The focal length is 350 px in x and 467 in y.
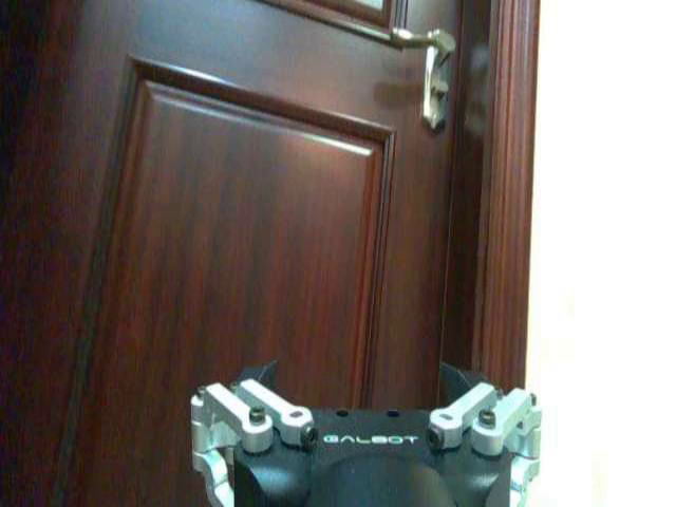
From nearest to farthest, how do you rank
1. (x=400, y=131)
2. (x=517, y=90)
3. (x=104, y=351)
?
(x=104, y=351)
(x=517, y=90)
(x=400, y=131)

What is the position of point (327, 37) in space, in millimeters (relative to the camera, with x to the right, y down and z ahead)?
(-25, -290, 598)

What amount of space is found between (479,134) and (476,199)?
0.276 feet

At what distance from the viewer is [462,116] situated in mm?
618

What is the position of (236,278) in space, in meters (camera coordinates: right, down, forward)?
(-0.166, 0.023, 0.535)

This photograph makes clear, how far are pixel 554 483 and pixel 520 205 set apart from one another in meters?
0.31

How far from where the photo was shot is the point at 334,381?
0.56 meters

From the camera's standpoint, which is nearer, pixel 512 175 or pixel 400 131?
pixel 512 175

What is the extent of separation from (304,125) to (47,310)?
0.43 m

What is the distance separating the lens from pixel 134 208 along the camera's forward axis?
1.675ft

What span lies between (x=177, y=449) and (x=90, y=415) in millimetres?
123

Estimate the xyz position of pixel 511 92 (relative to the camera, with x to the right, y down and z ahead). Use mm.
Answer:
(268, -197, 539)

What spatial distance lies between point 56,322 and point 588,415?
79.2 cm

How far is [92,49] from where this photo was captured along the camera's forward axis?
0.52 m

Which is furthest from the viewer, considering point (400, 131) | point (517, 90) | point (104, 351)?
point (400, 131)

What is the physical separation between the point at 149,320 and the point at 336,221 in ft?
1.01

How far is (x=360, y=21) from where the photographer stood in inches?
24.35

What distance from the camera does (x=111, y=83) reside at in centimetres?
51.9

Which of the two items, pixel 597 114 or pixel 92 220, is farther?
pixel 597 114

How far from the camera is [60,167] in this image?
49.5cm

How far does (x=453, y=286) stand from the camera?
57.9 cm

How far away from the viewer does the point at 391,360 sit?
0.58 m
